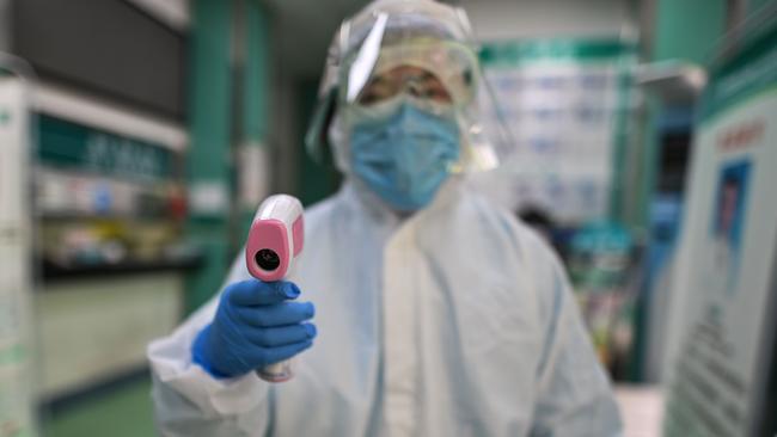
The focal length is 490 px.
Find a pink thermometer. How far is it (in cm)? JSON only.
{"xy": [274, 254], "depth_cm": 36.4}
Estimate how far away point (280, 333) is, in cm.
42.8
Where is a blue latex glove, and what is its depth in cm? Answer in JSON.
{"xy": [254, 328], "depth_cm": 42.8}
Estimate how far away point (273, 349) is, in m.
0.431
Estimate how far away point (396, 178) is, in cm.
60.2
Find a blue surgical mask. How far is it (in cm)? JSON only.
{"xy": [404, 154], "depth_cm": 59.4}
